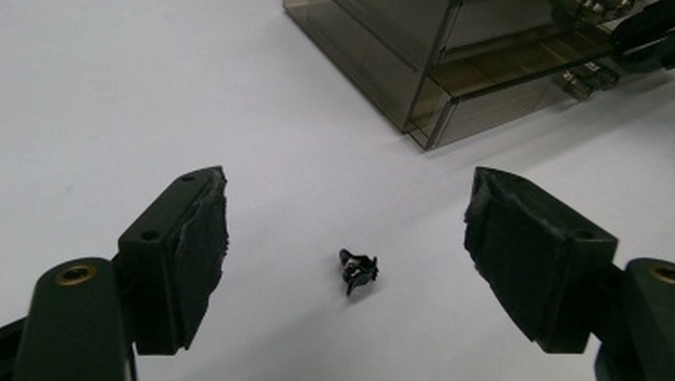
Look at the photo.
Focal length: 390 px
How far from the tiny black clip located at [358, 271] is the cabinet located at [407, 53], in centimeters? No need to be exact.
10 centimeters
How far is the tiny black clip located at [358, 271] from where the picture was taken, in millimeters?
138 millimeters
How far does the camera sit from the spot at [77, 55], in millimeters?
200 millimeters
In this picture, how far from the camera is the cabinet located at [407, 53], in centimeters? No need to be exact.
18 centimeters
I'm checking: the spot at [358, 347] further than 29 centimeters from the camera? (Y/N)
N
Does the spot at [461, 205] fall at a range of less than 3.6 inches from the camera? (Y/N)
N
